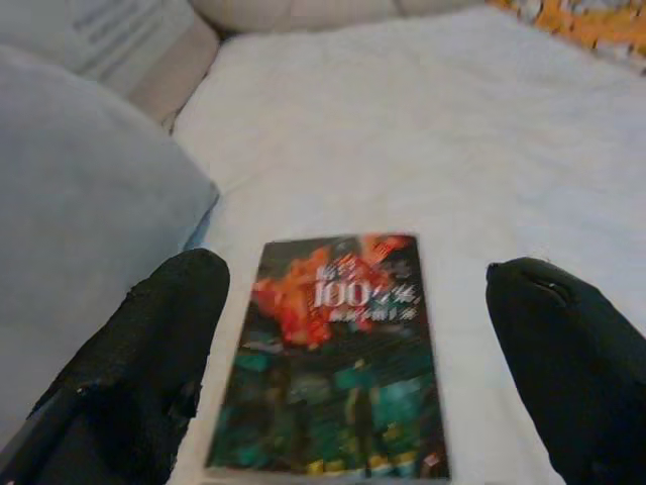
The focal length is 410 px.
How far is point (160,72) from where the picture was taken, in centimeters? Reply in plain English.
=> Point (160,72) has a depth from the camera of 72.3 cm.
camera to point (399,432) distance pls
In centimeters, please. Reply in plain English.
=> The range from the camera to point (399,432) is 25.9 cm.
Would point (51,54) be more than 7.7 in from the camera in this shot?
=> yes
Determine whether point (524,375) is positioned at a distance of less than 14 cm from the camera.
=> yes
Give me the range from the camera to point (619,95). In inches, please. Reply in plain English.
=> Seen from the camera, point (619,95) lies at a depth of 23.8 in.
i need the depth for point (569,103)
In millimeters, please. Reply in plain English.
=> In camera coordinates, point (569,103) has a depth of 602 mm.
